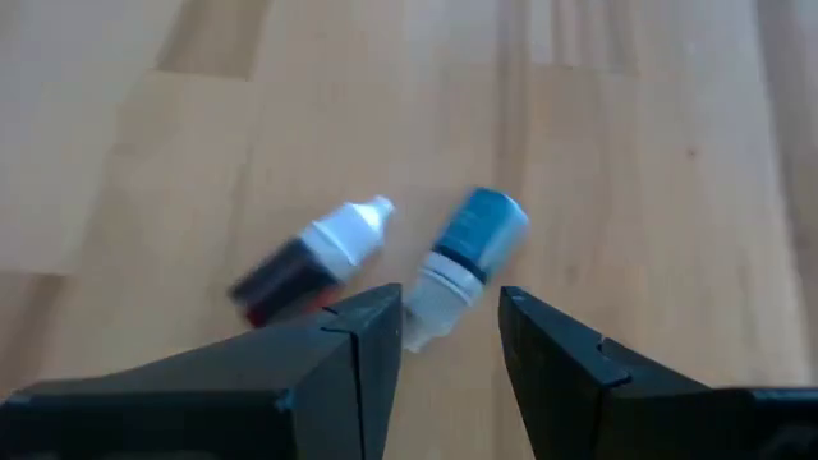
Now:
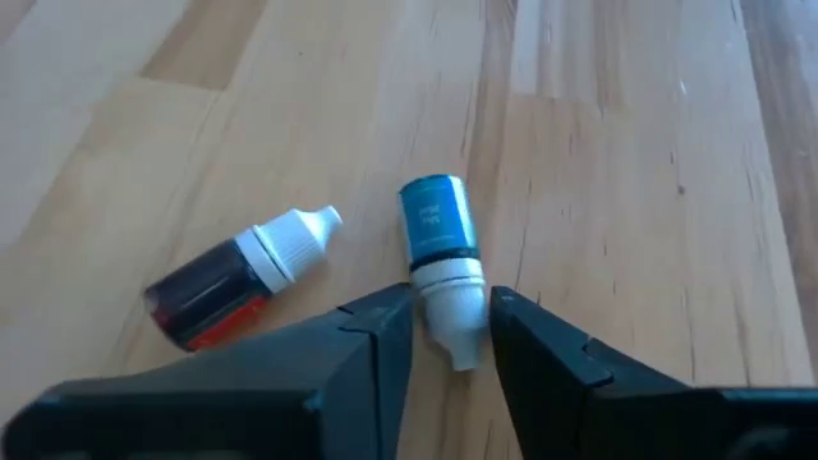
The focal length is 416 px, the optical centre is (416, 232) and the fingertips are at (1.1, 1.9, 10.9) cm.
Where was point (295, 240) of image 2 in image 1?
[355, 232]
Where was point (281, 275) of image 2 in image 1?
[347, 264]
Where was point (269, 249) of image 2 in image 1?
[333, 243]
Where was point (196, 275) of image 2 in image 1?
[272, 274]
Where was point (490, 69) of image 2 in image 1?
[508, 39]
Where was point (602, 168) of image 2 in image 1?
[620, 134]
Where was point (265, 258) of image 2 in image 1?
[330, 252]
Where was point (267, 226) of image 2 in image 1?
[329, 223]
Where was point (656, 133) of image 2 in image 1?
[667, 95]
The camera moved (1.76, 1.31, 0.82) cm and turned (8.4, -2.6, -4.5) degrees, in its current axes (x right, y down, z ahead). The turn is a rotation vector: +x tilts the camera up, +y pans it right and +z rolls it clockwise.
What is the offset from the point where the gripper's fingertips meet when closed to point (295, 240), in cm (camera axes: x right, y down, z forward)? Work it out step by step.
In image 1: (355, 232)
Lens distortion: small
Corrected for the turn = (355, 232) rotated by (-8.4, 2.6, 4.5) degrees = (371, 289)
Shift in x = 371 - 295 = 76 px
Pixels from centre = 371 - 416 = -45 px
Depth = (focal length · move right - pixels from centre · move ahead) / shift = (416 · 1.76 - (-45) · 0.82) / 76 = (732.16 - (-36.9)) / 76 = 769.06 / 76 = 10.1 cm
Right of the camera = (x - centre x) · depth / focal length = (295 - 416) · 10.1 / 416 = -2.9 cm
Down from the camera = (y - centre y) · depth / focal length = (240 - 232) · 10.1 / 416 = 0.2 cm
Offset = (right, down, depth) - fingertips = (-2.9, 0.2, 10.1) - (1.1, 1.9, 10.9) = (-4.0, -1.7, -0.8) cm
Is that point where the fingertips would close? no
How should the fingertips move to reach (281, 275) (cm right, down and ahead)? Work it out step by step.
In image 1: (347, 264)
Lens distortion: small
Corrected for the turn = (347, 264) rotated by (-8.4, 2.6, 4.5) degrees = (360, 321)
Shift in x = 360 - 281 = 79 px
Pixels from centre = 360 - 416 = -56 px
Depth = (focal length · move right - pixels from centre · move ahead) / shift = (416 · 1.76 - (-56) · 0.82) / 79 = (732.16 - (-45.92)) / 79 = 778.08 / 79 = 9.8 cm
Right of the camera = (x - centre x) · depth / focal length = (281 - 416) · 9.8 / 416 = -3.2 cm
Down from the camera = (y - centre y) · depth / focal length = (275 - 232) · 9.8 / 416 = 1.0 cm
Offset = (right, down, depth) - fingertips = (-3.2, 1.0, 9.8) - (1.1, 1.9, 10.9) = (-4.3, -0.9, -1.1) cm
Is that point where the fingertips would close? maybe
